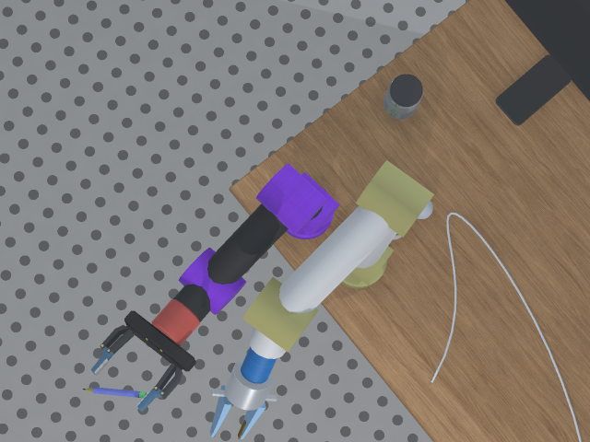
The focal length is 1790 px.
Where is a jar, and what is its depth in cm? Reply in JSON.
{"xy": [403, 97], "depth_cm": 335.4}
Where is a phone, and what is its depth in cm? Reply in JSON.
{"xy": [533, 89], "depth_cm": 348.1}
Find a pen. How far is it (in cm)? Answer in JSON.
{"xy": [116, 392], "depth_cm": 307.1}
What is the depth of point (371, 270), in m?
3.28
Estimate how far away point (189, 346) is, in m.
4.26
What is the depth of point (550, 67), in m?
3.49
